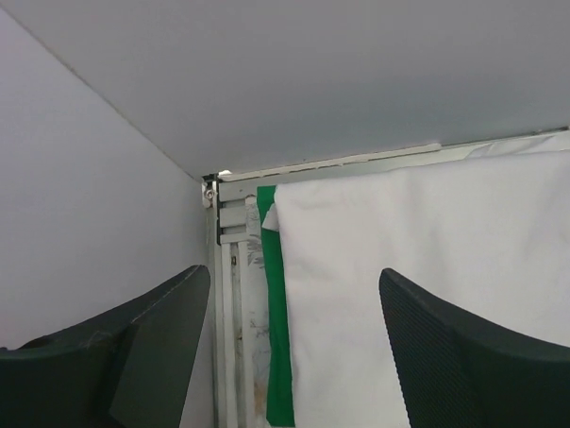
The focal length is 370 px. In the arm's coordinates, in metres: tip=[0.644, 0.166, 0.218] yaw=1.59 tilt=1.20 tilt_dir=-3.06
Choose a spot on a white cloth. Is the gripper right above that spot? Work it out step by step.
White cloth: pixel (495, 238)
Where the gripper would land: (326, 311)
Offset right in the image ≈ 0.127 m
Offset up in the image ≈ 0.050 m
Image right, in the arm's axes = (cos(yaw), sin(yaw)) = (cos(1.59), sin(1.59)) = (-0.019, 1.000)
Image up, in the arm's axes = (-sin(yaw), cos(yaw)) = (-1.000, -0.019)
Move = offset right × image right + offset up × image up = 0.127 × (-0.019, 1.000) + 0.050 × (-1.000, -0.019) = (-0.052, 0.126) m
Target = tip + move = (0.644, 0.166) + (-0.052, 0.126) = (0.592, 0.292) m
Distance to move = √((-0.052)² + 0.126²) = 0.136 m
Lined up (within 0.02 m)? 0.136 ≥ 0.02, so no
